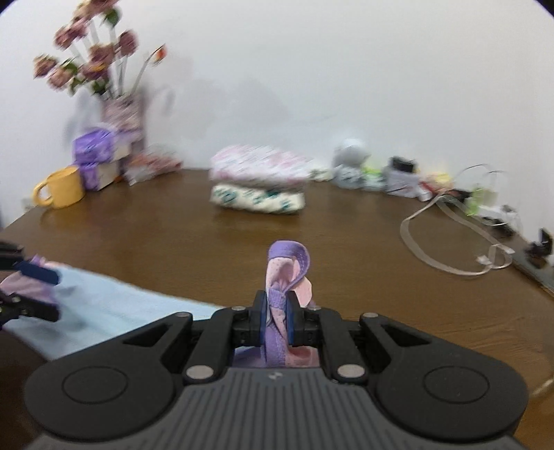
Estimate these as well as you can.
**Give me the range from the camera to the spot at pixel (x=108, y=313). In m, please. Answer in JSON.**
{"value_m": 0.233}

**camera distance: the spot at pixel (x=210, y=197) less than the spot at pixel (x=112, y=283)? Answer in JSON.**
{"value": false}

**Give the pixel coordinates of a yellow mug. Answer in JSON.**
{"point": [62, 189]}

